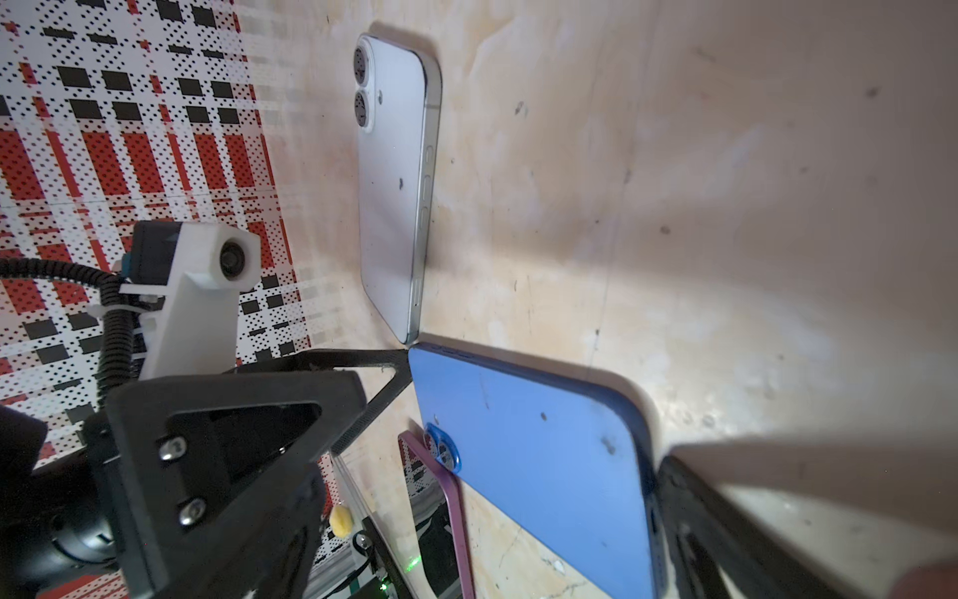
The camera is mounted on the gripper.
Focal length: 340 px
### If a depth map placed the white phone @ (397,73) at the distance where the pink-edged phone @ (430,483) really is, would the mapped distance for the white phone @ (397,73) be too high or too low?
too high

### Does the white phone @ (397,73) fail to be nearer the lens than the pink-edged phone @ (430,483)?
no

